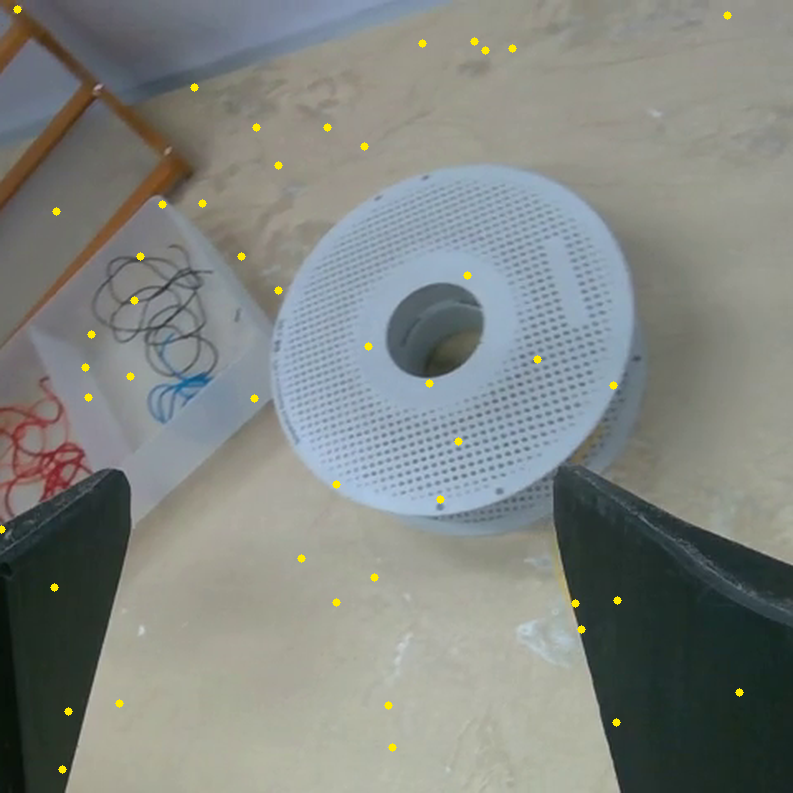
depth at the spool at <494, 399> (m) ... 0.352
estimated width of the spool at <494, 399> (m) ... 0.195
